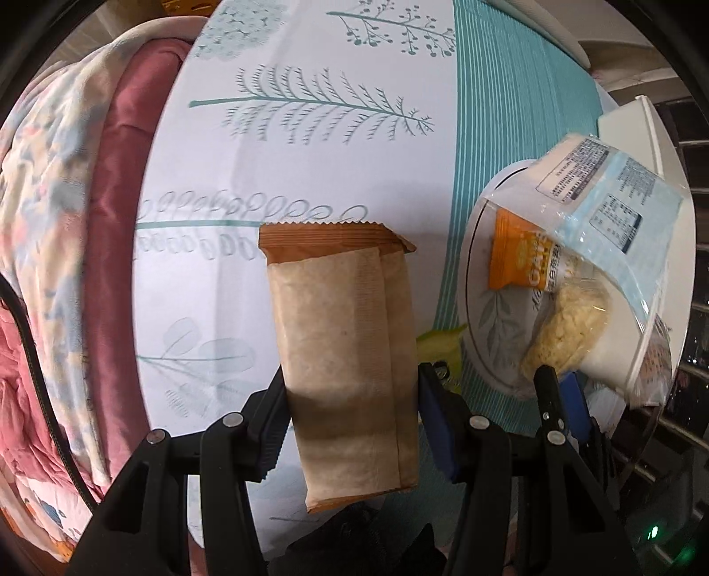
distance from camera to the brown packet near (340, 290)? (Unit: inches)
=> About 3.8 in
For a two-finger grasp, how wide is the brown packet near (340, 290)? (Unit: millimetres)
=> About 51 mm
